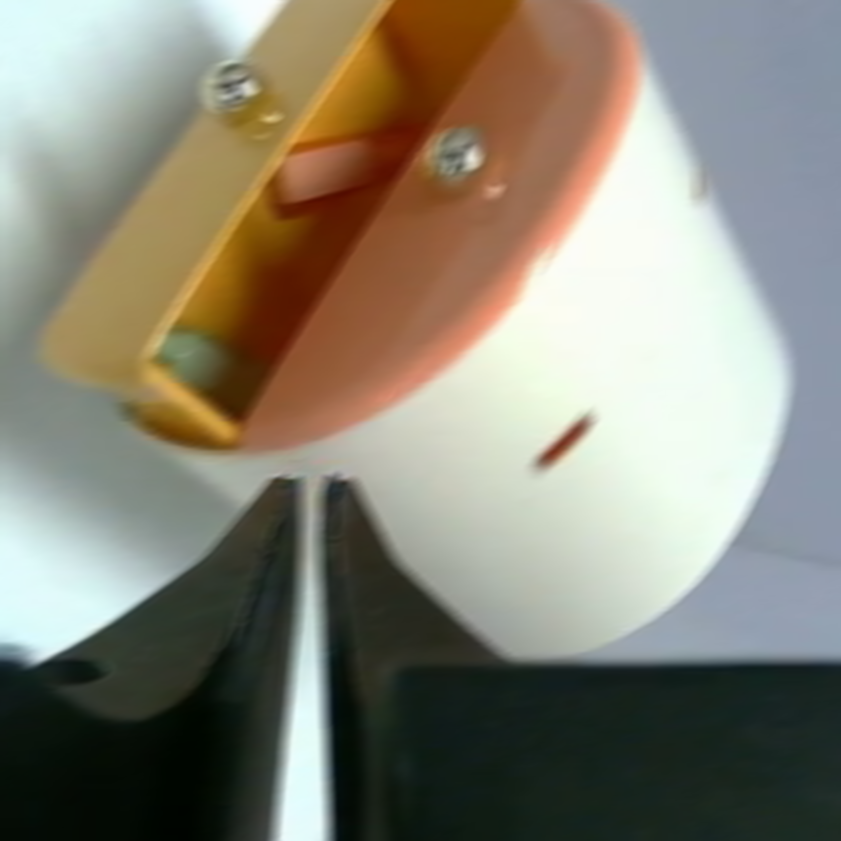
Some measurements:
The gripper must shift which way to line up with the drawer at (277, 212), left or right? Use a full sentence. For alignment with the drawer at (277, 212), the direction of travel is left.
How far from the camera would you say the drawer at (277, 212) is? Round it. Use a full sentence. The distance from the camera to the drawer at (277, 212) is 0.39 meters.
